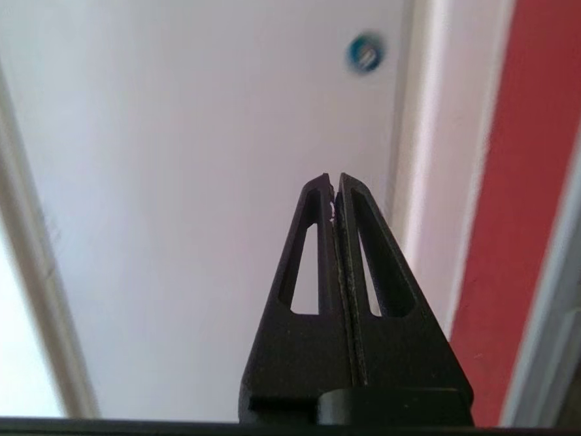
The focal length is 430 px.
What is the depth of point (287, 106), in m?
0.586
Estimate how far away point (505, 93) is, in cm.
56.6
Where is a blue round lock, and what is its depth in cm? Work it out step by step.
Position in the image: (364, 51)
Opposite edges: (358, 34), (372, 71)
Apparent size = sqrt((372 - 358)**2 + (71 - 34)**2) = 40 px
True size ~ 5.3 cm
Distance = focal length * true size / apparent size = 430 * 5.3 / 40 = 57.0 cm
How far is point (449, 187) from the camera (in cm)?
64.1
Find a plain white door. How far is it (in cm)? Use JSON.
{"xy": [191, 128], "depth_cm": 57.1}
